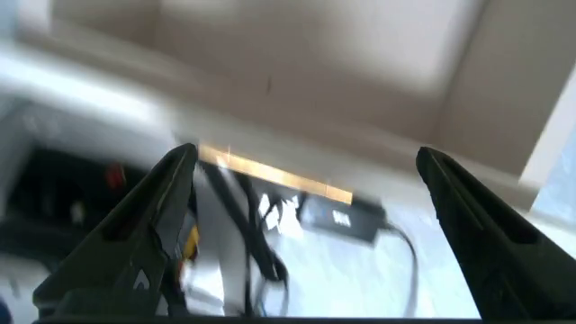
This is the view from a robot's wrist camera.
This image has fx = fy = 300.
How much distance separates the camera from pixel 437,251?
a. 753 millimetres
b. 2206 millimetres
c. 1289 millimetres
a

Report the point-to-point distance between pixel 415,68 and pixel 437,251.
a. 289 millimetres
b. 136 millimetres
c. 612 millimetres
c

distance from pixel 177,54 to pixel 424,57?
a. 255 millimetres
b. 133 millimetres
a

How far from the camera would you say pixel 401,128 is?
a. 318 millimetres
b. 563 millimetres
a

